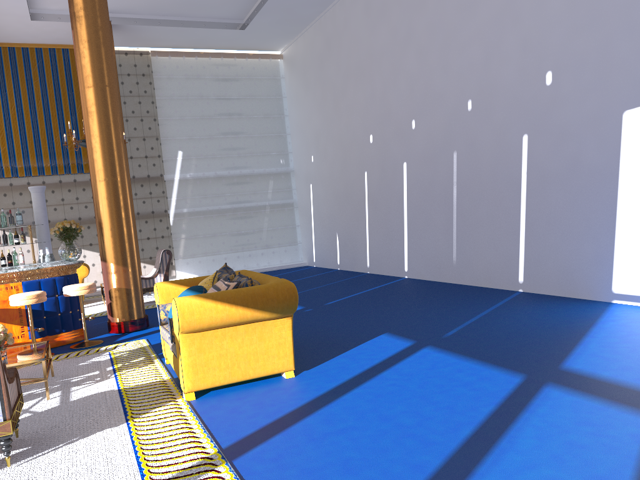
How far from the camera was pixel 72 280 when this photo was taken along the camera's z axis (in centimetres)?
738

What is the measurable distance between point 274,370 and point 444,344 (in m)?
1.71

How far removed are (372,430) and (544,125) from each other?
5151mm

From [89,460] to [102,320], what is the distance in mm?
6111

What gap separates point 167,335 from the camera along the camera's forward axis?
5105mm

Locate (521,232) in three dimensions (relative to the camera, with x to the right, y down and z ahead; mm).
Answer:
(2621, -181, 7664)

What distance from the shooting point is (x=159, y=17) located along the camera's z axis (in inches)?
482

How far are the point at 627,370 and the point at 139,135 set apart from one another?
40.6ft

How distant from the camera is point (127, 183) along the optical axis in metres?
7.73

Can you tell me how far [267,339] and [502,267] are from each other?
4628mm

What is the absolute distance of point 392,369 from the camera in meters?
4.69

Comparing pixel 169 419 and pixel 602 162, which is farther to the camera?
pixel 602 162

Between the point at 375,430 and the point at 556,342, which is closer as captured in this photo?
the point at 375,430

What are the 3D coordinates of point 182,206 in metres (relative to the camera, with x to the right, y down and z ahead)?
(-3.76, -0.99, 13.97)

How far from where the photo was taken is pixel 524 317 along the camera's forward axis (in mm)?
6168

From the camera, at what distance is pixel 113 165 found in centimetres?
754

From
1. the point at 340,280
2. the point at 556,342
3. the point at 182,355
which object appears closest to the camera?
the point at 182,355

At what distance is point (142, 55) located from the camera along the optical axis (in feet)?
44.9

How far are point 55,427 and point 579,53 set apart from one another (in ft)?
21.5

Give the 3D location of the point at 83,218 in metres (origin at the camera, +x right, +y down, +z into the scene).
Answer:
(-5.90, -0.65, 13.17)

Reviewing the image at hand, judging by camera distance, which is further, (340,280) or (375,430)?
(340,280)

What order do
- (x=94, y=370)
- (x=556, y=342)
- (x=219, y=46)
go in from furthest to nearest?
(x=219, y=46)
(x=94, y=370)
(x=556, y=342)

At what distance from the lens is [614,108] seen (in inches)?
242
